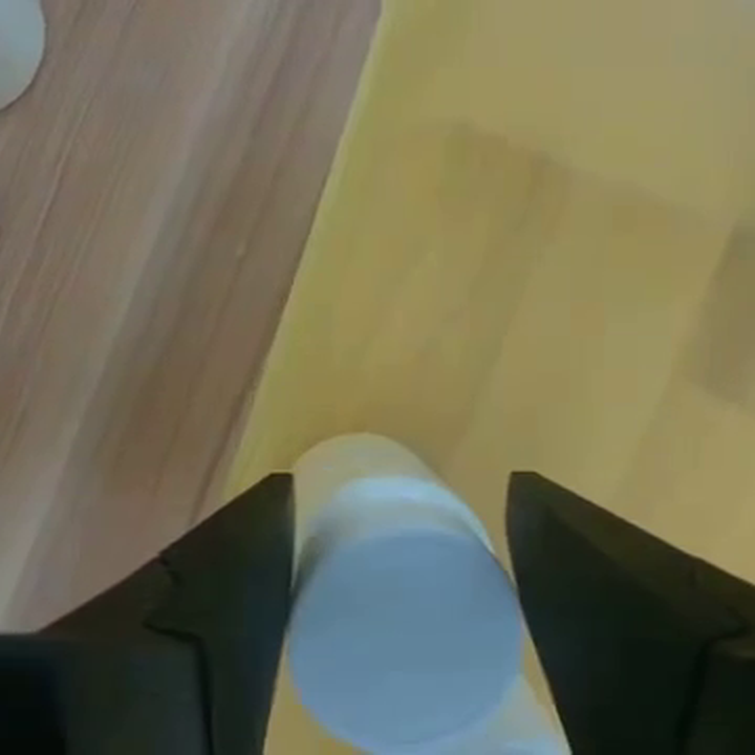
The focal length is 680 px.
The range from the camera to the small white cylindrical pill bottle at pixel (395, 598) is 9.3cm.
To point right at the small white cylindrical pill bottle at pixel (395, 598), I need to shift 0.3cm left and 0.5cm down.
